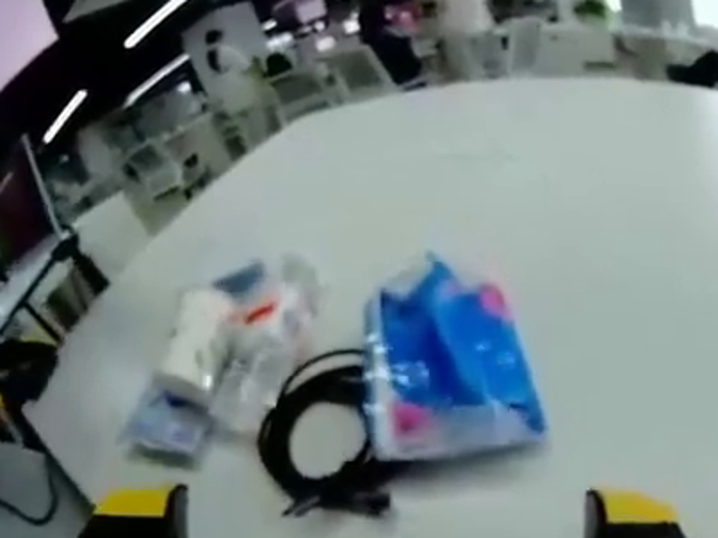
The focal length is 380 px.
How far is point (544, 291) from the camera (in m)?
0.285
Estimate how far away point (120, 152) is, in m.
3.811
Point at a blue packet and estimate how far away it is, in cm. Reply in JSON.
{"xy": [453, 362], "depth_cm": 20.3}
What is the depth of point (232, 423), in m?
0.271
